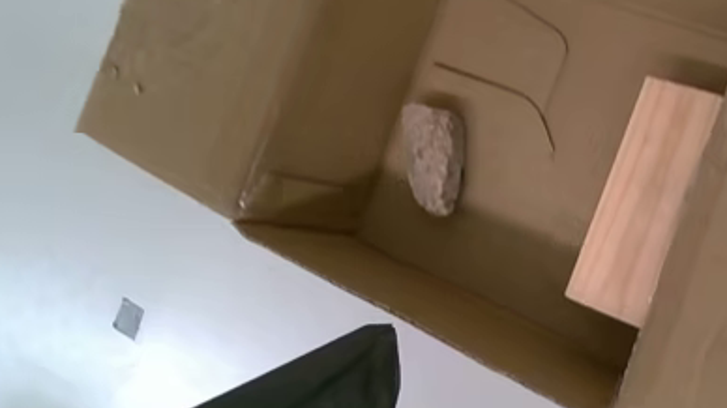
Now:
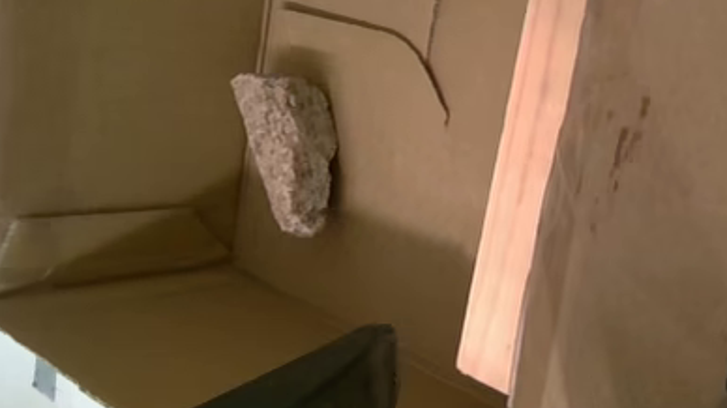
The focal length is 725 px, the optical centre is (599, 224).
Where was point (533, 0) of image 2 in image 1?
[644, 91]
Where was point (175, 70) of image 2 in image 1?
[365, 94]
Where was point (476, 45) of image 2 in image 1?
[580, 110]
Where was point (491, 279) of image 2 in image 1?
[597, 243]
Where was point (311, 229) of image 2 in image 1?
[447, 211]
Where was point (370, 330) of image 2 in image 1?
on the gripper
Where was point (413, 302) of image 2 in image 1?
[507, 268]
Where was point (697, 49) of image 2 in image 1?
out of view
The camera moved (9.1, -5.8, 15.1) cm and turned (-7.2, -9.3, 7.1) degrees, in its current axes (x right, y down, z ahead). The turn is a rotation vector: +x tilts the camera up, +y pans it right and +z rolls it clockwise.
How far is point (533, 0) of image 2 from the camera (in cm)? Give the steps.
Match in image 1: (644, 91)
Lens distortion: small
With the camera's turn undone = (644, 91) rotated by (7.2, 9.3, -7.1) degrees = (744, -22)
Disparity in x = 744 - 533 = 211 px
Pixels from centre = 744 - 599 = 145 px
Depth = (focal length * move right - pixels from centre * move ahead) / disparity = (725 * 9.1 - 145 * 15.1) / 211 = (6597.5 - 2189.5) / 211 = 4408 / 211 = 20.9 cm
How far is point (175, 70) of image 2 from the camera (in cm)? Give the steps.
Match in image 1: (365, 94)
Lens distortion: small
With the camera's turn undone = (365, 94) rotated by (7.2, 9.3, -7.1) degrees = (465, 27)
Disparity in x = 465 - 175 = 290 px
Pixels from centre = 465 - 599 = -134 px
Depth = (focal length * move right - pixels from centre * move ahead) / disparity = (725 * 9.1 - (-134) * 15.1) / 290 = (6597.5 - (-2023.4)) / 290 = 8620.9 / 290 = 29.7 cm
